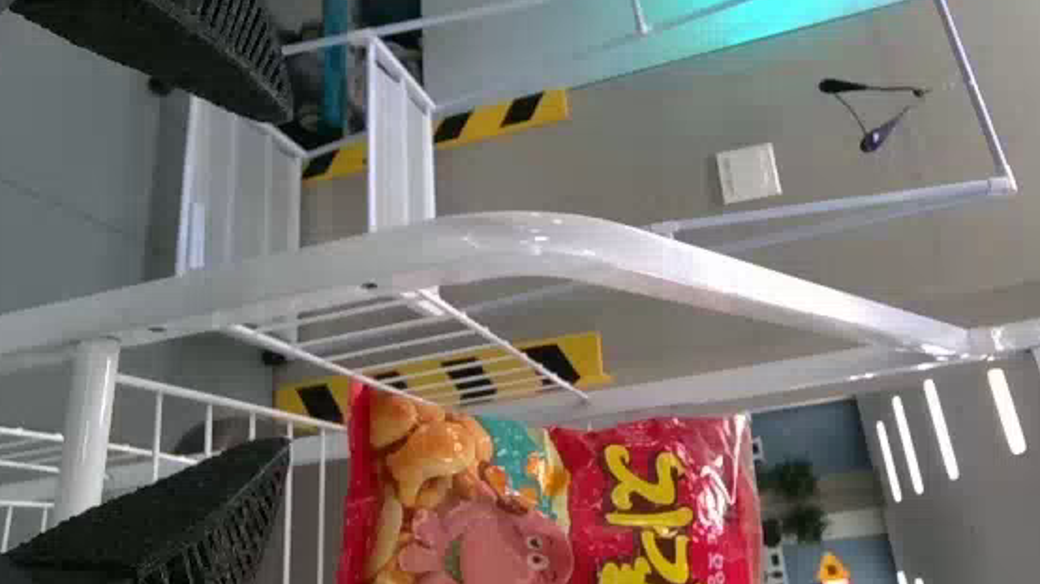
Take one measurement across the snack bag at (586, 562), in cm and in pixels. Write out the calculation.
Real size ≈ 21.1 cm
Endpoints: (340, 562), (759, 562)
Size in pixels = 759 - 340 = 419 px
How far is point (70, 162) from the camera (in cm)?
132.4
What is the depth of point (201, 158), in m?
1.550
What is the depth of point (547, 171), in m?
1.723
